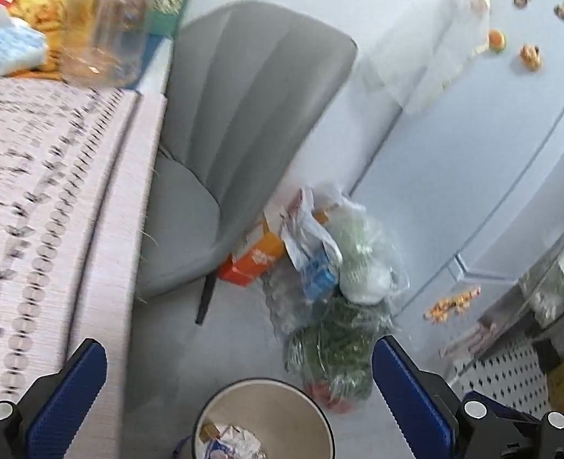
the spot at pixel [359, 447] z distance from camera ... 928 mm
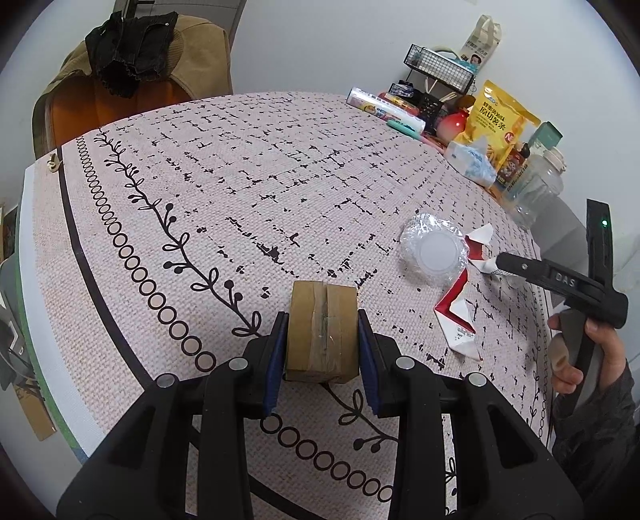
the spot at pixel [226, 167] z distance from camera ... 204 mm
